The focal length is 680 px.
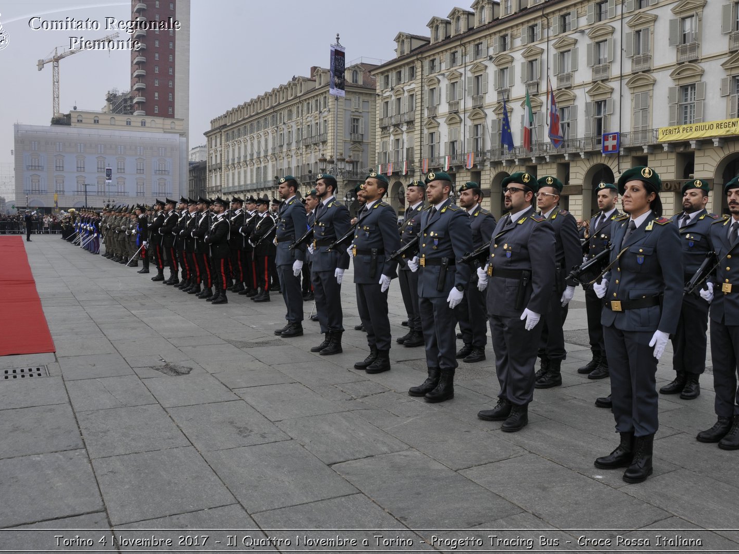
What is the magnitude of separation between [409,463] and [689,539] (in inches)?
65.6

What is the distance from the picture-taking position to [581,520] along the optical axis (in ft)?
11.6

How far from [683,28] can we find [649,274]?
31668 mm

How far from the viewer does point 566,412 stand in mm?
5583

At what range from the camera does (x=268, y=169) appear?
77.7 meters

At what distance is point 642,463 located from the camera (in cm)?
411

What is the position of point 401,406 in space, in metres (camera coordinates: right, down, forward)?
(0.27, 1.09, 5.67)

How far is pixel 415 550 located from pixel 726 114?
31309 millimetres

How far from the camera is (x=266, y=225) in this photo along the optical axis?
12.3m

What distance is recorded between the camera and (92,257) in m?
25.1

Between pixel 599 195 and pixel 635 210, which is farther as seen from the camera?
pixel 599 195

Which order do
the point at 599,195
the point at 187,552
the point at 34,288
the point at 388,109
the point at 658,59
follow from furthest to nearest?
the point at 388,109 → the point at 658,59 → the point at 34,288 → the point at 599,195 → the point at 187,552

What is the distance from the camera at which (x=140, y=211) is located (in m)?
19.9

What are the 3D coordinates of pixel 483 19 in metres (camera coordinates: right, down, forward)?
(7.27, -16.49, 43.24)

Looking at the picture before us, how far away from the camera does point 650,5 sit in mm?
32062

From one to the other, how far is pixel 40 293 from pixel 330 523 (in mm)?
11725

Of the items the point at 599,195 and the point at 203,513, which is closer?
the point at 203,513

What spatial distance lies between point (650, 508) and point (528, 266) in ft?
6.54

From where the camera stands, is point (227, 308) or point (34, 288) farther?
point (34, 288)

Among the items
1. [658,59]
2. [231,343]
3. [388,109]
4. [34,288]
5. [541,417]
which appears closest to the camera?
[541,417]

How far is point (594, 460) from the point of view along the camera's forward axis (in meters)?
4.40

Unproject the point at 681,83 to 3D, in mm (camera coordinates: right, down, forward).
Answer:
(14402, -8943, 31078)

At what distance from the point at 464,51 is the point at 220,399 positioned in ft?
139
